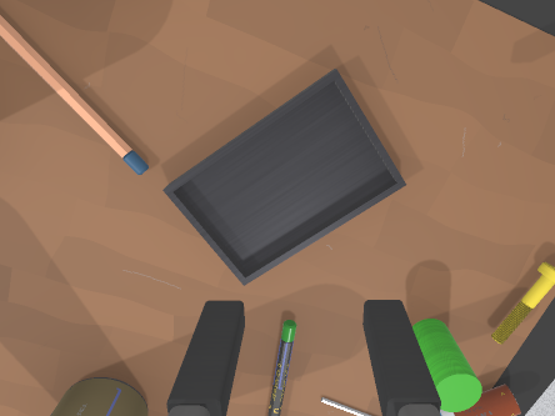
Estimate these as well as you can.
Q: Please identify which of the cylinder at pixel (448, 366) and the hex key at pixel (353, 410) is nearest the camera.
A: The cylinder
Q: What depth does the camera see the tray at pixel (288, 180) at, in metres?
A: Around 0.206 metres
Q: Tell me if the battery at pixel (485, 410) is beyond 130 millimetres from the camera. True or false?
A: True
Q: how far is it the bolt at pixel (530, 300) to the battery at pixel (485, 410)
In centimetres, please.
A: Around 7.9 centimetres
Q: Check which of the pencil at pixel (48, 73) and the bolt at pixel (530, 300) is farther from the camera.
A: The bolt
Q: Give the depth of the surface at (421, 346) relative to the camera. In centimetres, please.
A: Around 22.4 centimetres
